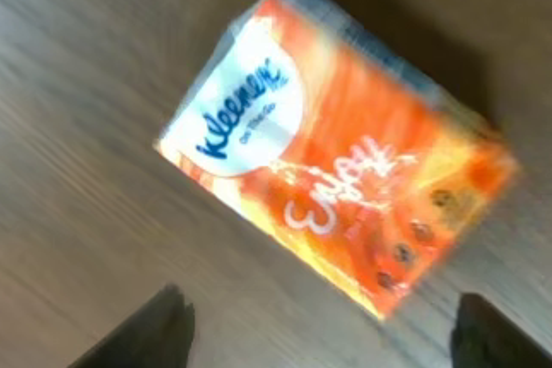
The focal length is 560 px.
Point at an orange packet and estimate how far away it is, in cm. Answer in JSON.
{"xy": [317, 134], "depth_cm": 13.1}
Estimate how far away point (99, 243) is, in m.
0.179
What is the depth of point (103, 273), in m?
0.182
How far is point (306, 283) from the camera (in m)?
0.173
